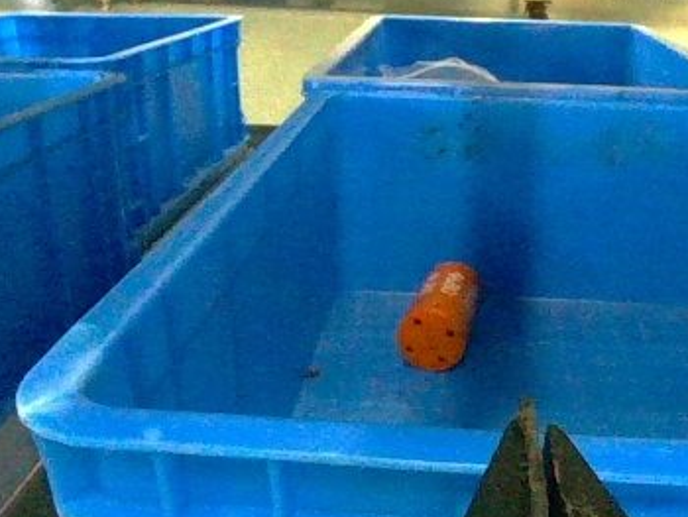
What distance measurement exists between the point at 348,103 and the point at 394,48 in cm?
40.3

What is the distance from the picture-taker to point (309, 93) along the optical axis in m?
0.58

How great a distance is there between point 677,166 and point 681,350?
13.2 centimetres

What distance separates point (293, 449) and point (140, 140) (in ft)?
1.93

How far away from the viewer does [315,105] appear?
1.751 feet

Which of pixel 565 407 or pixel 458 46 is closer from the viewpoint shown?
pixel 565 407

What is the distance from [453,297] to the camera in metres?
0.51

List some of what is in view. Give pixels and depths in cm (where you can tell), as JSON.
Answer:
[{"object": "crate", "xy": [386, 435]}, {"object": "orange cylindrical cap", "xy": [441, 313], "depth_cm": 49.5}]

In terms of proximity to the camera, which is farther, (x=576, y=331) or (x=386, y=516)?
(x=576, y=331)

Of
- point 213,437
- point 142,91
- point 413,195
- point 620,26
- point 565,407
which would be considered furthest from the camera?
point 620,26

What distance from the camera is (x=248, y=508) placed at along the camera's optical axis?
18.9 cm

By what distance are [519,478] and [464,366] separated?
441mm

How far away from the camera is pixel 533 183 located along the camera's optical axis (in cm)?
56.5

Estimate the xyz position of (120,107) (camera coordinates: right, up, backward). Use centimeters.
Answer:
(-16.7, 11.5, -62.5)

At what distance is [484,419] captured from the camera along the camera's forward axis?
466mm

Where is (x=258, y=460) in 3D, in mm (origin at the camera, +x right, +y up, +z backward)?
(-19, -45, -180)

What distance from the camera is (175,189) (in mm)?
821

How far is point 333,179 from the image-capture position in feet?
1.86
